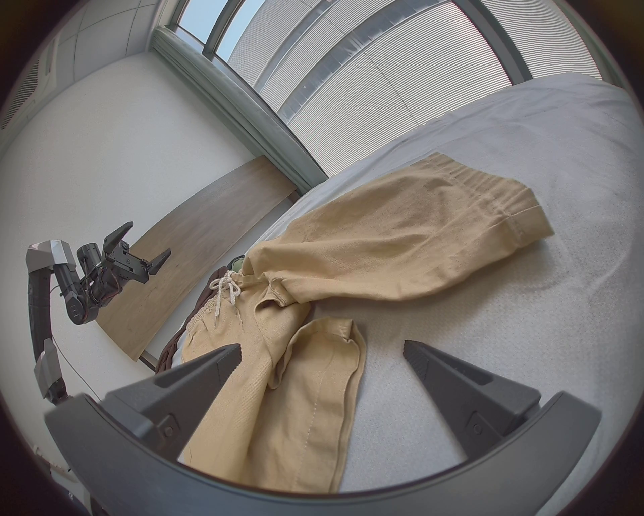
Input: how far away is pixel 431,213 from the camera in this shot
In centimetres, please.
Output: 12.9
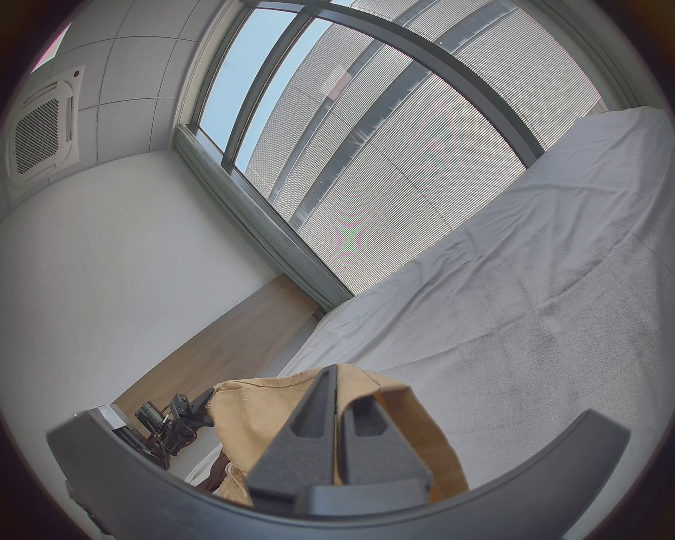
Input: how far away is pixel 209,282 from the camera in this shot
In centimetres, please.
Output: 106.8
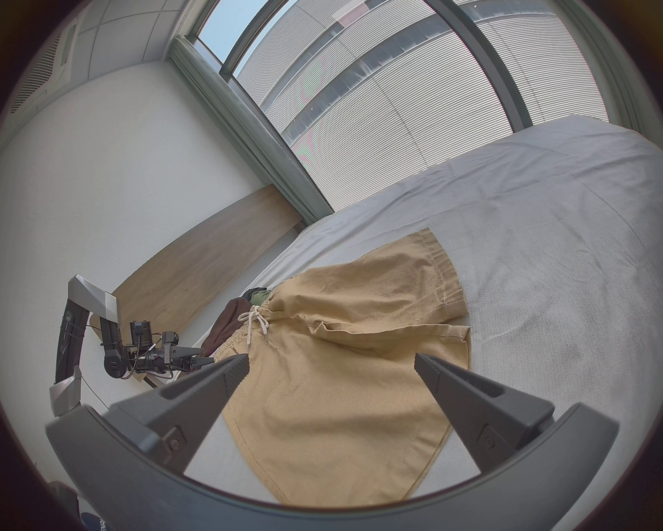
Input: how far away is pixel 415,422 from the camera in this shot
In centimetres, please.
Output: 10.9
